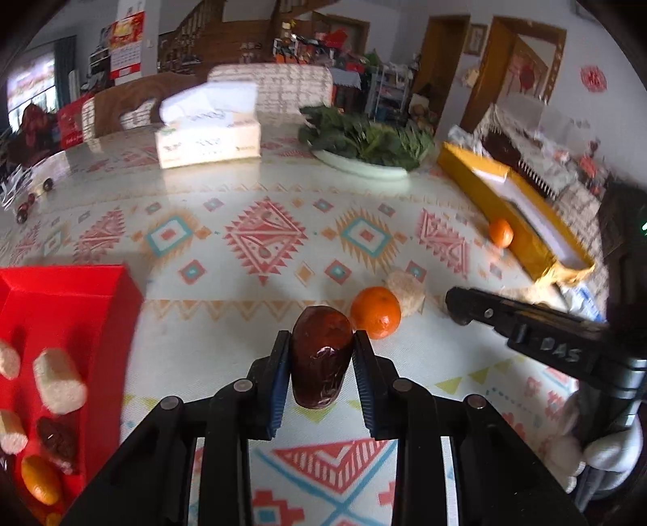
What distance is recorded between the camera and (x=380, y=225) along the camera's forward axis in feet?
0.803

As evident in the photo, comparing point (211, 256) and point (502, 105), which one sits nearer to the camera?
point (211, 256)

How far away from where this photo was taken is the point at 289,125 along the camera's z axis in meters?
0.431

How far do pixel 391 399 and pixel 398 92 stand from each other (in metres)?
4.141

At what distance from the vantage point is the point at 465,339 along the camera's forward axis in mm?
169

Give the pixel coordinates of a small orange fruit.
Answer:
(41, 479)

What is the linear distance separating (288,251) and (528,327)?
176 mm

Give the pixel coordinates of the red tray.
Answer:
(81, 291)

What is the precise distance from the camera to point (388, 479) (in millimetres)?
100

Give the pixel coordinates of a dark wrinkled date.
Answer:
[56,438]

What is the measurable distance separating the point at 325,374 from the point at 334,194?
0.701 ft

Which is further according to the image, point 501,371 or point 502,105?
point 502,105

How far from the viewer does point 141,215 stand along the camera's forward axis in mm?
207

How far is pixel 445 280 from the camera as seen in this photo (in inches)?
8.22

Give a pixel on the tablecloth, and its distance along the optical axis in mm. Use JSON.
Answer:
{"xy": [263, 226], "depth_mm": 218}

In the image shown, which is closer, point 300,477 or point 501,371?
point 300,477

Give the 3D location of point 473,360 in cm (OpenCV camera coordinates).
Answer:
(11.5, 6.7, 15.7)

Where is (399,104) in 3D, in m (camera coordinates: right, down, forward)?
(1.176, -2.587, 3.064)

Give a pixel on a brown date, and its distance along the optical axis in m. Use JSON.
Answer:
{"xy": [321, 354], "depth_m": 0.100}

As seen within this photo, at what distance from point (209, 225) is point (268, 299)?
0.328 feet

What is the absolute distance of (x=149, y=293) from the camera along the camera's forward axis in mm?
154

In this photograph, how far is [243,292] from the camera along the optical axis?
0.556 ft
